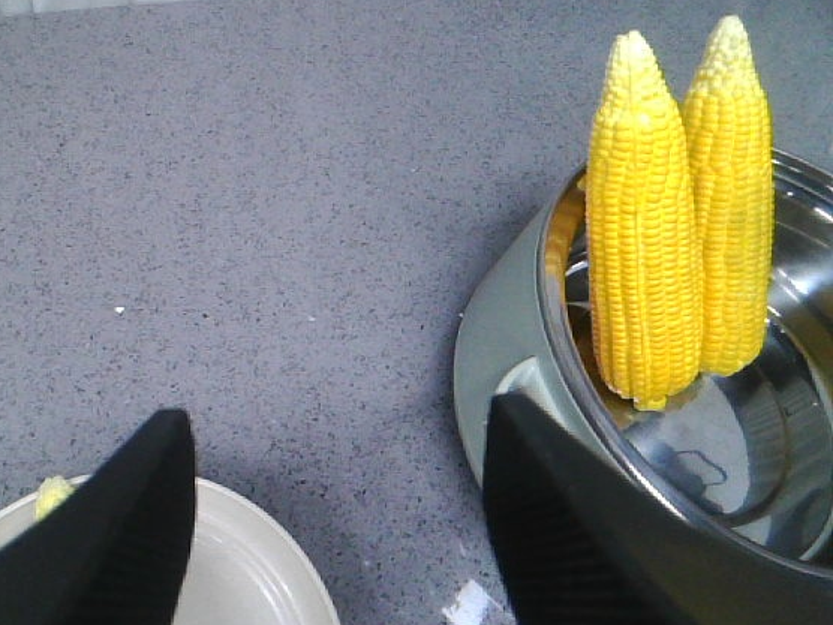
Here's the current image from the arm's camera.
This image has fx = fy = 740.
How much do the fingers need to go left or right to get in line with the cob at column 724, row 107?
right: 19 cm
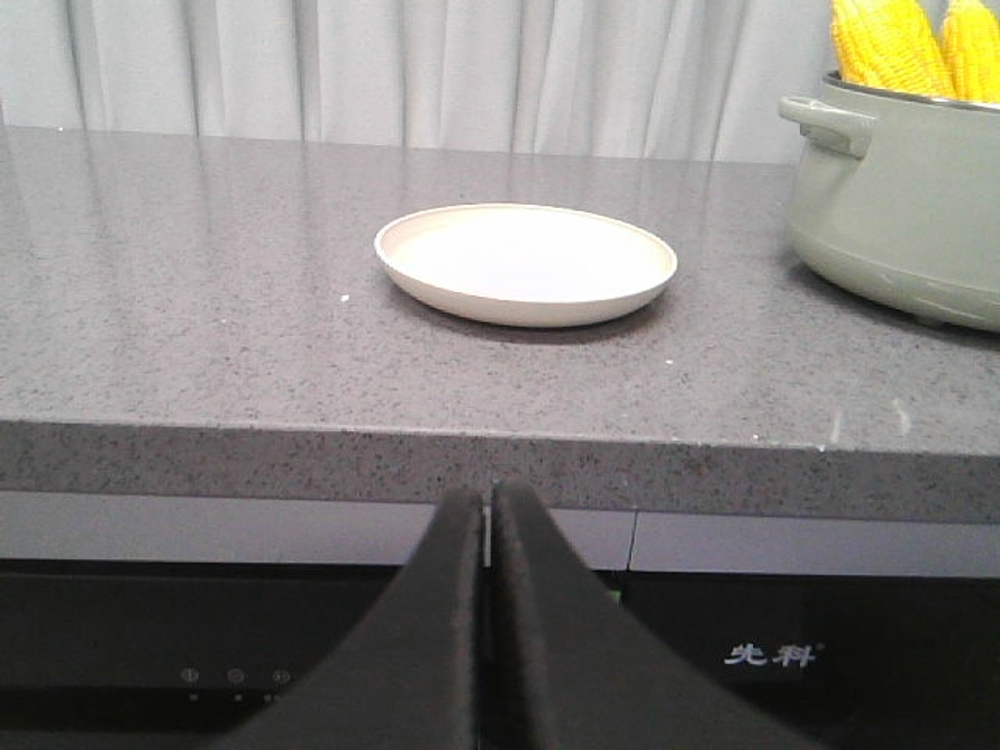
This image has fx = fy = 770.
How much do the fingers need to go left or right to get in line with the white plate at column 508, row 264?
right: 2 cm
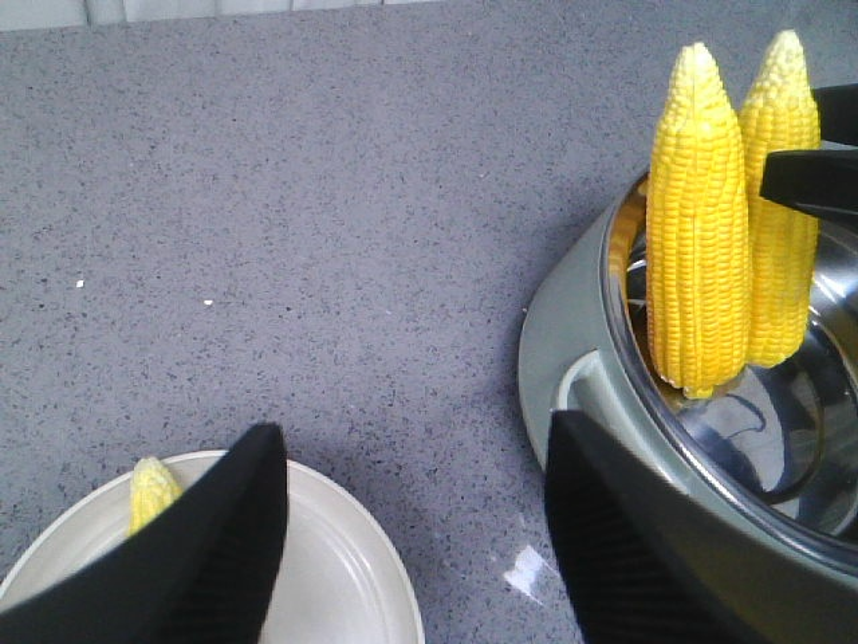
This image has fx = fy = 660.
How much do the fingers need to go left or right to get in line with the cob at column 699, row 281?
right: 14 cm
